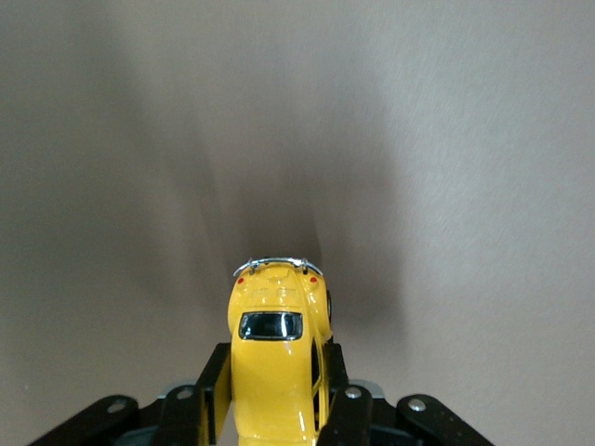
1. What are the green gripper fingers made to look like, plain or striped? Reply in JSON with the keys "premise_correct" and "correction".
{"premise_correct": false, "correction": "The gripper fingers are black, not green."}
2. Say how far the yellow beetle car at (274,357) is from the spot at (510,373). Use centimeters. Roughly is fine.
12
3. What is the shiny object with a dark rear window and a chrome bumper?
A toy car
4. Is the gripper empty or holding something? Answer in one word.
Holding
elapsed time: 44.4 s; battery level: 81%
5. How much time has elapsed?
44.4 s
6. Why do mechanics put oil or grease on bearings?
It reduces friction and wear between the moving parts.
